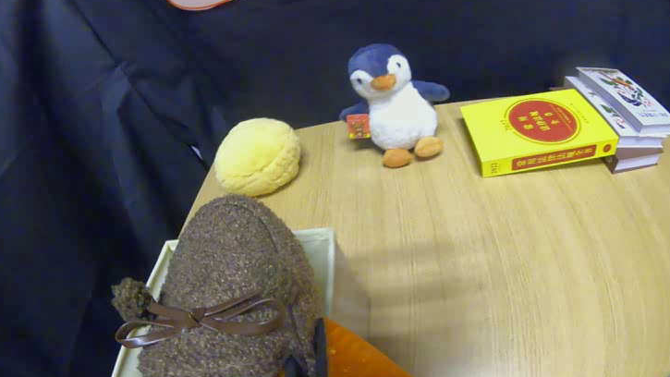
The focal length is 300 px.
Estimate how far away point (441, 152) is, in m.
0.491
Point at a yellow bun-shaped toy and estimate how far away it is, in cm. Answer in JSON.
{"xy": [257, 156], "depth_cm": 49.2}
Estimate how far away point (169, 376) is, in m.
0.091
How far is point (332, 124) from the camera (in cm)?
66.3
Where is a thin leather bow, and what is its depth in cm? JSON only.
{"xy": [198, 319], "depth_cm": 11.8}
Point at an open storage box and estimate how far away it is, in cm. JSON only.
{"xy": [325, 252], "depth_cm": 22.9}
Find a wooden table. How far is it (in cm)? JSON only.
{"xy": [541, 271], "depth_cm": 29.2}
